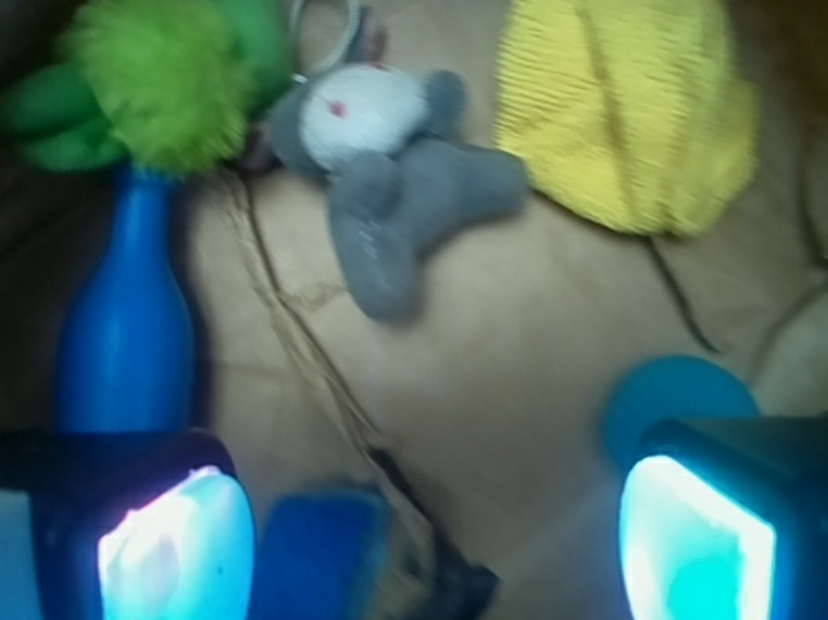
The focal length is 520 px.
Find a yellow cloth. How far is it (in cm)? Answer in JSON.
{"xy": [626, 111], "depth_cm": 12.7}
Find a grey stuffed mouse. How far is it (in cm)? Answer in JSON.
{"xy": [367, 130], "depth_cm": 11.8}
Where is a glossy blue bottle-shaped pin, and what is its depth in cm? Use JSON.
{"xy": [126, 349], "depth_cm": 12.2}
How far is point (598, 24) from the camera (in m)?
0.130
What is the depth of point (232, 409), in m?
0.148
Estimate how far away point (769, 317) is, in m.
0.162
